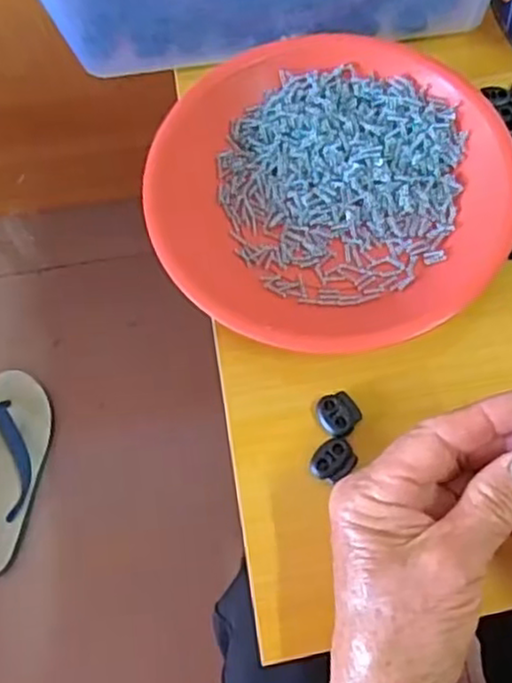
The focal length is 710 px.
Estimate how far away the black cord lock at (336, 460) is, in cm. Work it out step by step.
Edges: (312, 474), (352, 447)
Real size ≈ 2.3 cm
Size in pixels = sqrt((352 - 312)^2 + (474 - 447)^2) = 48 px
Depth = focal length * real size / size in pixels = 710 * 2.3 / 48 = 34.0 cm
